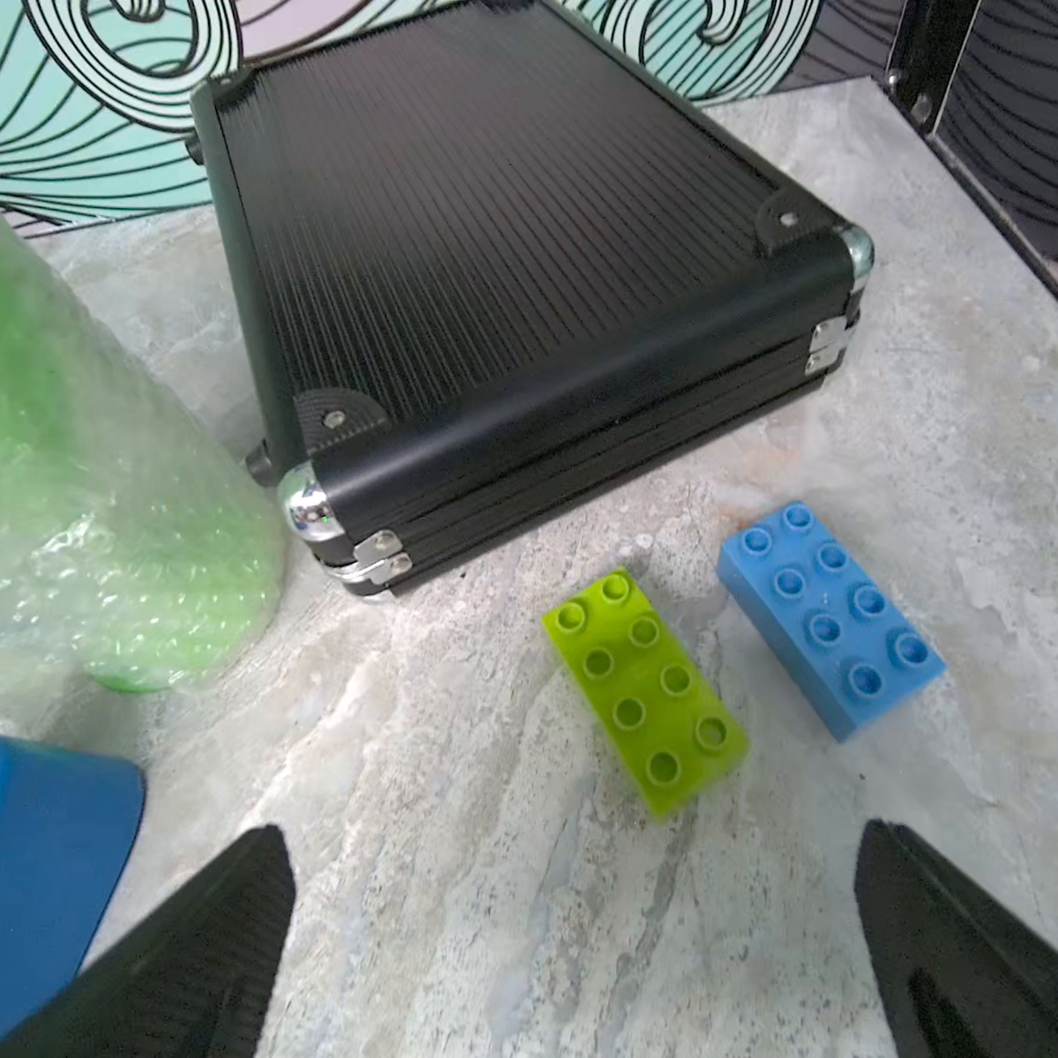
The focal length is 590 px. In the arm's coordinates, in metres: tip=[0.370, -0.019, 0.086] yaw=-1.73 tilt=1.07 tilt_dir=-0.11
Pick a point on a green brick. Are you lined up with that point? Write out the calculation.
Green brick: pixel (643, 687)
Going straight down, the gripper lands at: (587, 904)
Offset right in the picture ≈ 0.018 m
Offset up in the picture ≈ 0.051 m
Picture right, in the arm's axes = (cos(yaw), sin(yaw)) = (cos(-1.73), sin(-1.73)) = (-0.159, -0.987)
Picture up, in the arm's axes = (-sin(yaw), cos(yaw)) = (0.987, -0.159)
Move = offset right * picture right + offset up * picture up = 0.018 * (-0.159, -0.987) + 0.051 * (0.987, -0.159) = (0.047, -0.026) m
New position = tip + move = (0.370, -0.019) + (0.047, -0.026) = (0.417, -0.045) m
Length of the move = sqrt(0.047^2 + (-0.026)^2) = 0.054 m
Lined up (within 0.02 m)? 0.054 >= 0.02, so no
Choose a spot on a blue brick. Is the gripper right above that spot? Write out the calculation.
Blue brick: pixel (831, 618)
Going straight down, the gripper lands at: (587, 904)
Offset right in the picture ≈ 0.075 m
Offset up in the picture ≈ 0.068 m
Picture right, in the arm's axes = (cos(yaw), sin(yaw)) = (cos(-1.73), sin(-1.73)) = (-0.159, -0.987)
Picture up, in the arm's axes = (-sin(yaw), cos(yaw)) = (0.987, -0.159)
Move = offset right * picture right + offset up * picture up = 0.075 * (-0.159, -0.987) + 0.068 * (0.987, -0.159) = (0.055, -0.085) m
New position = tip + move = (0.370, -0.019) + (0.055, -0.085) = (0.425, -0.104) m
Length of the move = sqrt(0.055^2 + (-0.085)^2) = 0.101 m
Lined up (within 0.02 m)? 0.101 >= 0.02, so no
